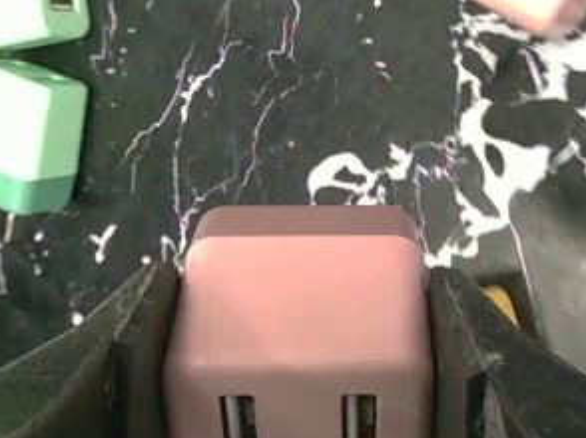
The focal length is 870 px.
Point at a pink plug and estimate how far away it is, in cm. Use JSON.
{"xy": [299, 343], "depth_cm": 12.5}
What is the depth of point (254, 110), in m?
0.27
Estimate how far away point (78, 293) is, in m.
0.32
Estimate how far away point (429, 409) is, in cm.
12.8
